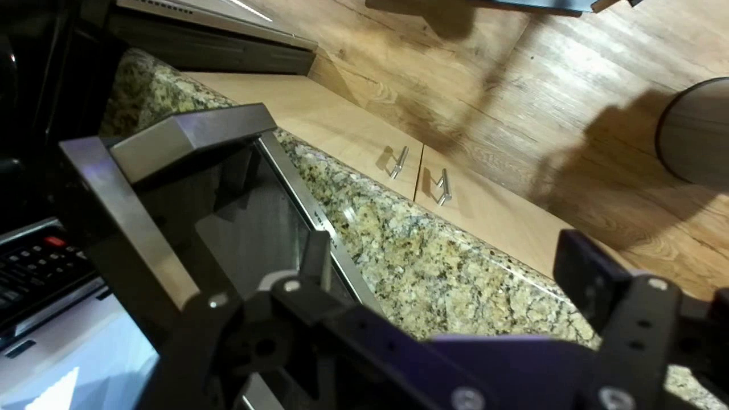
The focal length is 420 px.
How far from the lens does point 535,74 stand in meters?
1.235

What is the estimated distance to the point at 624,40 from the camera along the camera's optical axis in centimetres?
117.1

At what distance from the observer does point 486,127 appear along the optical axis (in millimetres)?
1300

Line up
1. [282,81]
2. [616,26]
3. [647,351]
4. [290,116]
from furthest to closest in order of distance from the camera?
[616,26]
[282,81]
[290,116]
[647,351]

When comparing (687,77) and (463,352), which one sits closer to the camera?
(463,352)

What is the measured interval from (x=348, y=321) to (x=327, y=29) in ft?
4.352

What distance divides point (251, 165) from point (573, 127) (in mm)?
1140

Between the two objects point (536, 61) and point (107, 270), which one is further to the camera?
point (536, 61)

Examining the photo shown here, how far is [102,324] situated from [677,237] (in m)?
1.513

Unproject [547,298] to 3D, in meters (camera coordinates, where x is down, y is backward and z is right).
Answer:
(0.112, -0.506, 0.218)

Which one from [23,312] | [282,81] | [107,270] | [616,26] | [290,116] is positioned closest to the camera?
[107,270]

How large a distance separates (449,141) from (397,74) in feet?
0.866

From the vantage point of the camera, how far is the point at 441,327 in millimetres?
538

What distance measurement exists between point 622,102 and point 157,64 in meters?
1.232

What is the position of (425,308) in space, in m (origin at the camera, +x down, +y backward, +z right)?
(0.132, -0.534, 0.075)

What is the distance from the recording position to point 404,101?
4.305 feet

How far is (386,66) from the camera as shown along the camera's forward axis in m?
1.291

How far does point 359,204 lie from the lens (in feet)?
1.664

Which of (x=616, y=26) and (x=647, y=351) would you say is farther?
(x=616, y=26)

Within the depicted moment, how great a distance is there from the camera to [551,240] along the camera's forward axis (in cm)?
91.2

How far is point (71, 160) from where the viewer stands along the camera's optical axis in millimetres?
220

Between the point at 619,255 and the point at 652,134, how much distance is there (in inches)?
15.31

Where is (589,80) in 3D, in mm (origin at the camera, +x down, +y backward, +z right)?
(-367, -1216, 645)
